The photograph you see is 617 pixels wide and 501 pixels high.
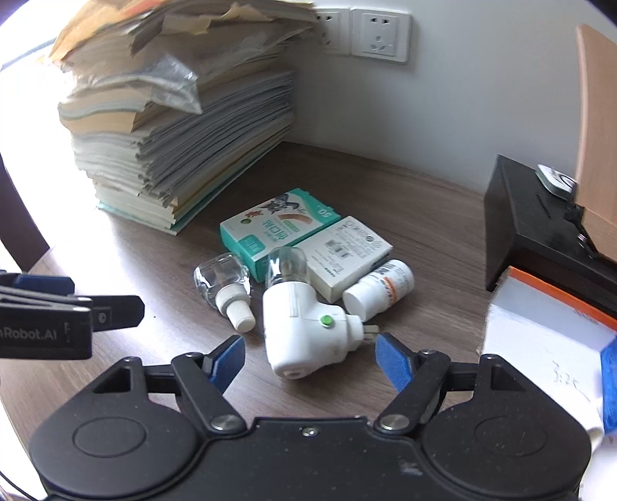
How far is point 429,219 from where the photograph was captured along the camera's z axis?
0.332 meters

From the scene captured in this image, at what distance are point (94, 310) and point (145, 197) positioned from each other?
8.58 inches

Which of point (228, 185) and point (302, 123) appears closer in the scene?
point (228, 185)

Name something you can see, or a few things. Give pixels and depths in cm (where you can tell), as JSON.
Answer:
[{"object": "small white pill bottle", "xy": [380, 289], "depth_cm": 22.2}, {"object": "teal bandage box", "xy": [278, 227], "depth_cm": 27.1}, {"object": "white box", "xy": [347, 254], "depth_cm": 25.5}, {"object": "clear bottle", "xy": [287, 266]}, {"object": "black box", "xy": [540, 231], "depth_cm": 20.6}, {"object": "white cap", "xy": [234, 302], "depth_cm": 22.2}]

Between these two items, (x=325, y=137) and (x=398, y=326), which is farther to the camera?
(x=325, y=137)

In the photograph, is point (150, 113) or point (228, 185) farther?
point (228, 185)

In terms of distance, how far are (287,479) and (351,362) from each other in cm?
18.0

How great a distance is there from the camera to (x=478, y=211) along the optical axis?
1.145ft

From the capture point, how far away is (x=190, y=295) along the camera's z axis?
26.0cm

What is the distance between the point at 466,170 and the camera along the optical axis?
37.8 centimetres

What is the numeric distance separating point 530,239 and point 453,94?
252 mm

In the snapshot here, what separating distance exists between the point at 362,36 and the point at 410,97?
11.8cm

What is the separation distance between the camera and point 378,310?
0.737 feet

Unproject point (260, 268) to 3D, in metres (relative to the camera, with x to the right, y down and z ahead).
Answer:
(-0.044, -0.001, 0.253)

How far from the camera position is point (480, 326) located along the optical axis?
0.748ft

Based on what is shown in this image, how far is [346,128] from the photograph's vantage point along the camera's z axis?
0.433m

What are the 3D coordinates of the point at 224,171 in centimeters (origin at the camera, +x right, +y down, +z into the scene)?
(-11.3, -13.1, 35.6)

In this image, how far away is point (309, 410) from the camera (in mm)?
189
